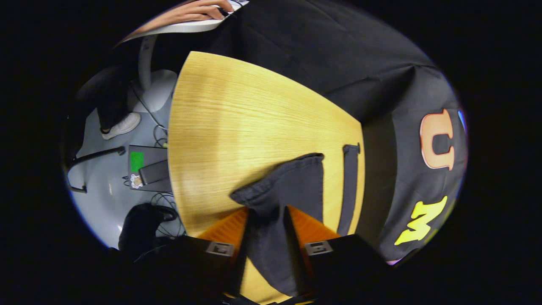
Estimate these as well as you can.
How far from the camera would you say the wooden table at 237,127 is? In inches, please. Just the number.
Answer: 5.6
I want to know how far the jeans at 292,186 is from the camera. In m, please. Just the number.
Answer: 0.185
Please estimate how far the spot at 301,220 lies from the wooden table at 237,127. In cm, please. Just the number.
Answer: 12.7
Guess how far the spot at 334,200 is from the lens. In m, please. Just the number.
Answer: 0.302
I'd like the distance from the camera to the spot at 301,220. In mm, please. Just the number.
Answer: 111
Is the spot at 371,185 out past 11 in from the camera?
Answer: yes
